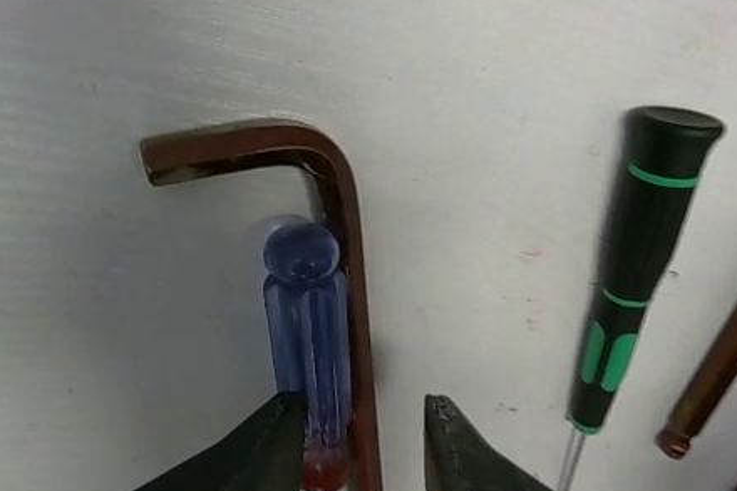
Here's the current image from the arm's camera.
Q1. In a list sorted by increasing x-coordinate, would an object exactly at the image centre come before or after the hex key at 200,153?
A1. after

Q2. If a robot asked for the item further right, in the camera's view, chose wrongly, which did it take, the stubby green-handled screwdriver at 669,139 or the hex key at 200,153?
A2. the hex key

